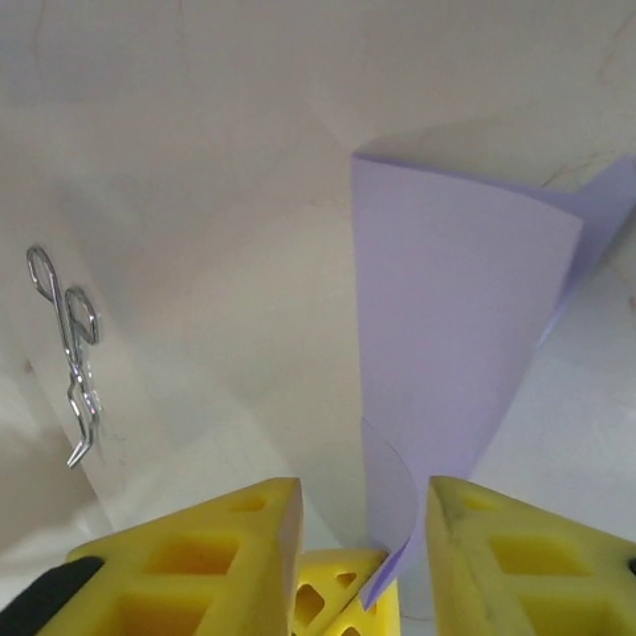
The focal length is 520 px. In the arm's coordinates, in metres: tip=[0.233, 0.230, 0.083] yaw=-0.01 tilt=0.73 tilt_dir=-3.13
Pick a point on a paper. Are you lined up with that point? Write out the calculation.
Paper: pixel (471, 264)
Where the gripper would land if lowered straight down: (542, 351)
Error right in the image ≈ -0.024 m
Error up in the image ≈ 0.019 m
Image right, in the arm's axes = (cos(yaw), sin(yaw)) = (cos(-0.01), sin(-0.01)) = (1.000, -0.010)
Image up, in the arm's axes = (-sin(yaw), cos(yaw)) = (0.010, 1.000)
Move = error right · image right + error up · image up = -0.024 · (1.000, -0.010) + 0.019 · (0.010, 1.000) = (-0.024, 0.019) m
Target = tip + move = (0.233, 0.230) + (-0.024, 0.019) = (0.209, 0.249) m
Length of the move = √((-0.024)² + 0.019²) = 0.031 m
Lined up (within 0.02 m)? 0.031 ≥ 0.02, so no
